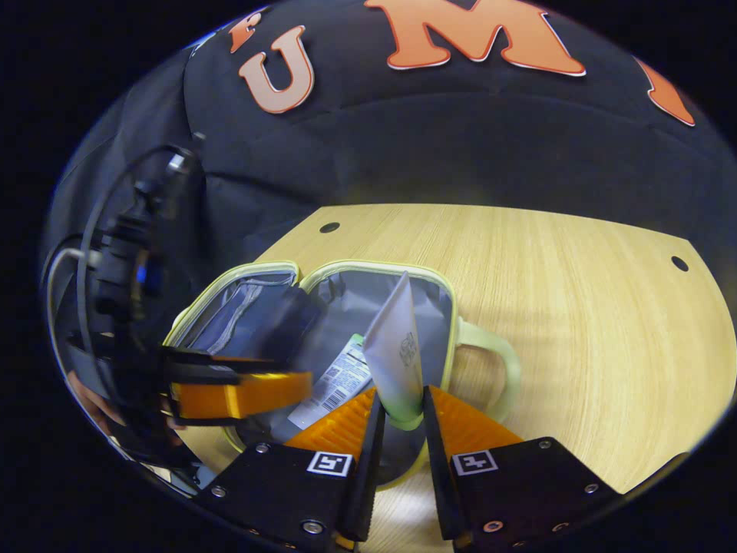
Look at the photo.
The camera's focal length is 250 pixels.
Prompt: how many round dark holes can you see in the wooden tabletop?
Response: There are two dark round holes in the tabletop.

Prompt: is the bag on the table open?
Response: Yes, it's open.

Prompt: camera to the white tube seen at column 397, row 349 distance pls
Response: About 93mm.

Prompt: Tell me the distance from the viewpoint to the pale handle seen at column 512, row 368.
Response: About 216mm.

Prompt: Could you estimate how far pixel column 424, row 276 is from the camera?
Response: Close to 277mm.

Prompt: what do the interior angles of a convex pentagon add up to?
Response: They add up to 540 degrees.

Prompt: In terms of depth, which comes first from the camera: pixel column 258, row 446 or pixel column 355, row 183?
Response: Pixel column 258, row 446 sits closer.

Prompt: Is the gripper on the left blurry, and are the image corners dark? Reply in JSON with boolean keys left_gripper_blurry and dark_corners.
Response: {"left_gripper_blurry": true, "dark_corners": true}

